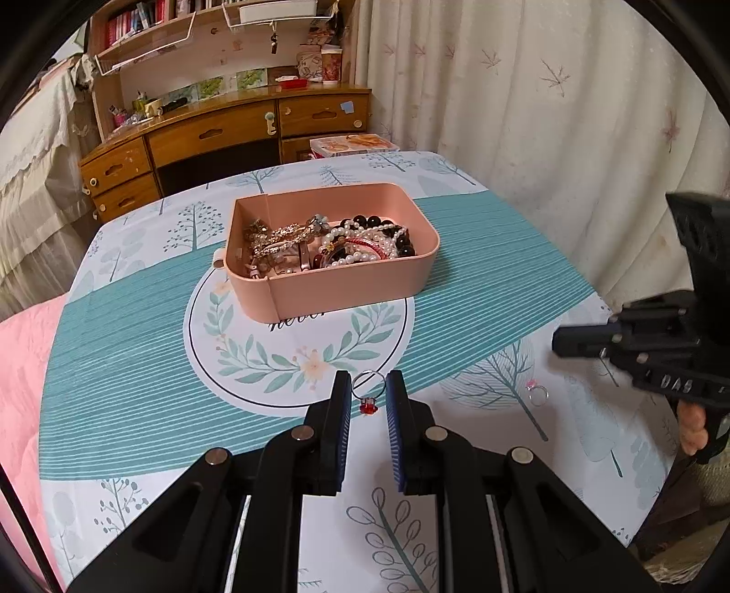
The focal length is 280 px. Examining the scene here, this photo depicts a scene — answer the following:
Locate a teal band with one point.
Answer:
(114, 346)

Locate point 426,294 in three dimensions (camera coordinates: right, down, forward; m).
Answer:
(0.057, -0.013, 0.247)

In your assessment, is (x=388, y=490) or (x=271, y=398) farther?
(x=271, y=398)

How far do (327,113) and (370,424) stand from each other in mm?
1042

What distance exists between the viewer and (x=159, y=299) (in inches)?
8.98

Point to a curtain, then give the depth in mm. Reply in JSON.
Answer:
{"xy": [547, 114], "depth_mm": 301}

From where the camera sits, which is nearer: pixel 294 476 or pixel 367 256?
pixel 294 476

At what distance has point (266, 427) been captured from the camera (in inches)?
6.55

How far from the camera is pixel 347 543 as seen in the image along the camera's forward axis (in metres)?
0.122

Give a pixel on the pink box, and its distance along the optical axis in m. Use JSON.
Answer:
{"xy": [337, 292], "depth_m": 0.214}

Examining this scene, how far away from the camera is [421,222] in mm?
251

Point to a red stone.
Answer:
(367, 403)

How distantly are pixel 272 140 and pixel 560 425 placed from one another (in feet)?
3.672

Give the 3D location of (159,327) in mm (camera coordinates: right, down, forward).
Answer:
(-188, 16, 208)

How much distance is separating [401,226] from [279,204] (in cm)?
13.3

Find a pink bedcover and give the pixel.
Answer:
[18,374]

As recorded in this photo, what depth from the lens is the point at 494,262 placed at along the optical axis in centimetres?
28.3

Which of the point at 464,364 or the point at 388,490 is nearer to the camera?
the point at 388,490

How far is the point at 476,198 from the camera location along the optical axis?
0.380 metres

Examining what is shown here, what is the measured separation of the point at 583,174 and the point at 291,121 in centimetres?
92.2

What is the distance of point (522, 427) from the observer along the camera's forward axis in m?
0.170

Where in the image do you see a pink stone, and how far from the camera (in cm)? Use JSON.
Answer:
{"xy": [536, 392], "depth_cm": 18.8}

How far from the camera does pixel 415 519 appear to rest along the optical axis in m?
0.133
